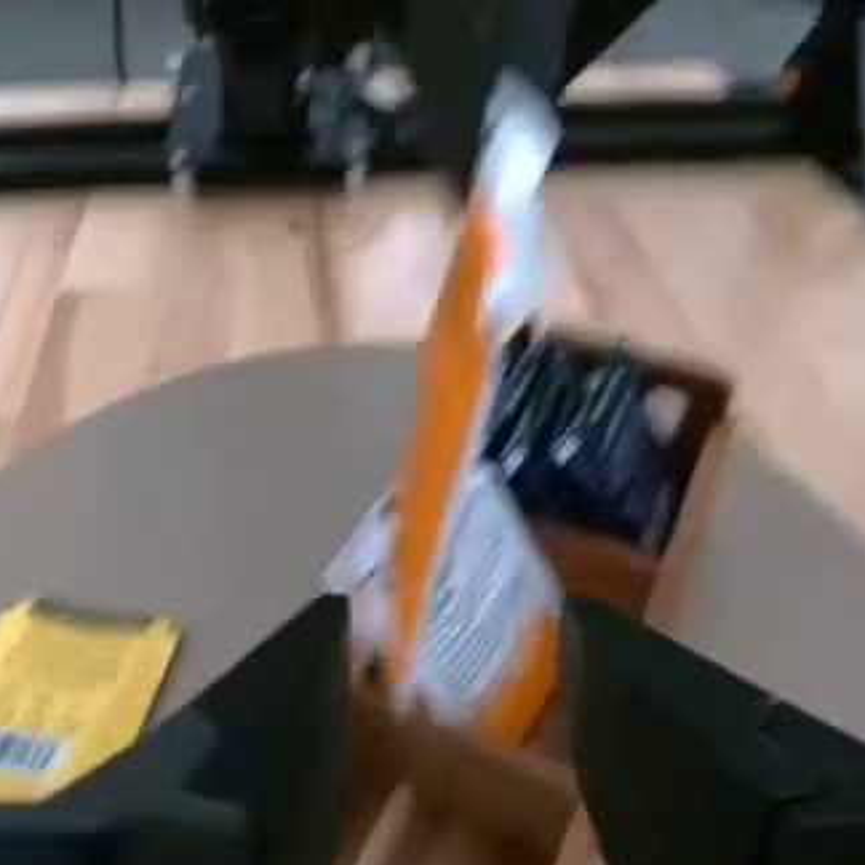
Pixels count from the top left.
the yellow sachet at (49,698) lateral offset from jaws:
116mm left
